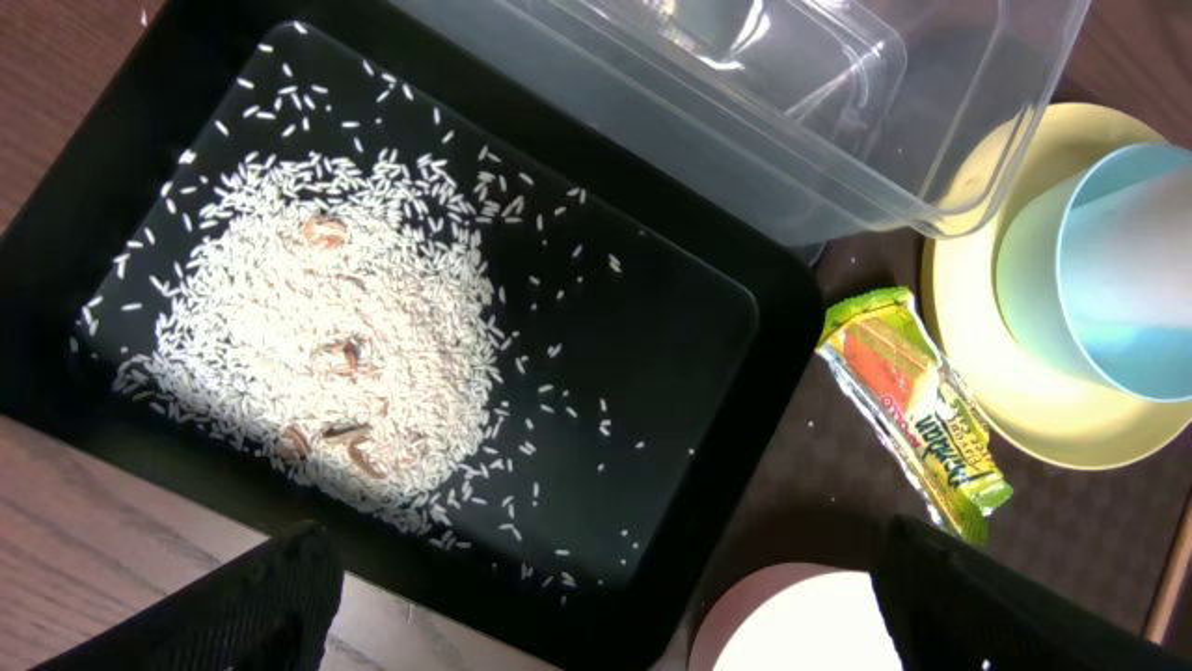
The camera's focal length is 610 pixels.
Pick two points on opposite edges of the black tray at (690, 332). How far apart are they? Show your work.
True size ≈ 27.3 cm
Edge pixels: (69, 145), (744, 482)
Apparent size = √((744 - 69)² + (482 - 145)²) = 754 px
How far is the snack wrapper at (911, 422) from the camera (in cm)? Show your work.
True size ≈ 4.8 cm
Edge pixels: (882, 440), (966, 391)
Apparent size = √((966 - 882)² + (440 - 391)²) = 97 px
Distance from the camera = focal length · true size / apparent size = 610 · 4.8 / 97 = 30.2 cm
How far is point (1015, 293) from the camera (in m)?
0.298
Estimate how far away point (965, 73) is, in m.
0.244
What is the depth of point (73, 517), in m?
0.229
